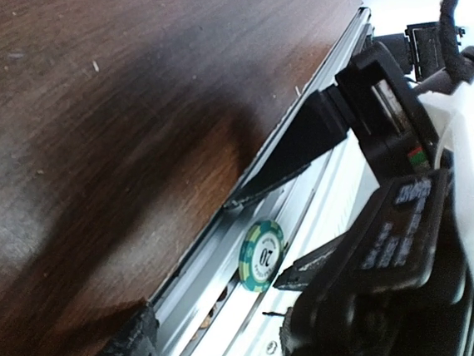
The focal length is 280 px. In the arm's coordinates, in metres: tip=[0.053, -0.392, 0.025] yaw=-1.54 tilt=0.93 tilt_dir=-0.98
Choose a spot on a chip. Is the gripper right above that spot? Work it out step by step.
Chip: at (262, 247)
Where the gripper would land: (184, 306)
Offset right in the picture: about 0.049 m
Offset up in the picture: about 0.018 m
Picture right, in the arm's axes = (cos(yaw), sin(yaw)) = (cos(-1.54), sin(-1.54)) = (0.031, -1.000)
Picture up, in the arm's axes = (-sin(yaw), cos(yaw)) = (1.000, 0.031)
Move = offset right * picture right + offset up * picture up = 0.049 * (0.031, -1.000) + 0.018 * (1.000, 0.031) = (0.020, -0.048) m
New position = tip + move = (0.053, -0.392) + (0.020, -0.048) = (0.073, -0.440) m
Length of the move = sqrt(0.020^2 + (-0.048)^2) = 0.052 m
Lined up (within 0.02 m)? 0.052 >= 0.02, so no
